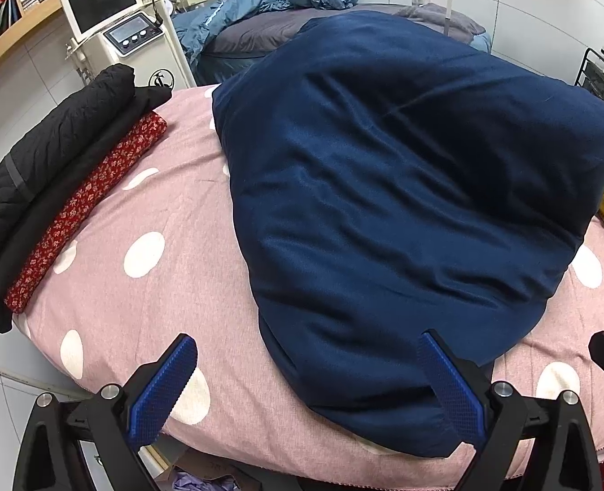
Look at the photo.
From this vantage point, how far off is the pink polka-dot bed @ <164, 274>, in centimetres? No need to be exact.
Answer:
about 32 cm
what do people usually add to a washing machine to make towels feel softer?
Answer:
fabric softener
what depth is the spot at <90, 196> at
Use centimetres. No need to be exact.
Answer:
about 41 cm
camera to the spot at <177, 58> distance pls
Use centimetres. No need to be exact.
Answer:
about 100 cm
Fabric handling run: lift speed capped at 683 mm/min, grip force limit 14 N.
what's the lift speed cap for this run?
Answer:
683 mm/min
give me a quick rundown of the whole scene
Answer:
A big piece of navy fabric is spread over a pink surface with white polka dots, with two gripper jaws with blue pads in the foreground. Folded dark and red patterned fabrics are stacked on the left. Behind are more rumpled blue and grey fabrics and a white machine with a small control panel.
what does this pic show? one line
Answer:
A two-jaw gripper over a polka-dot covered surface with a large dark blue cloth item laid out on it and folded fabrics off to the side.
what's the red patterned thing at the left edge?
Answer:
folded fabric
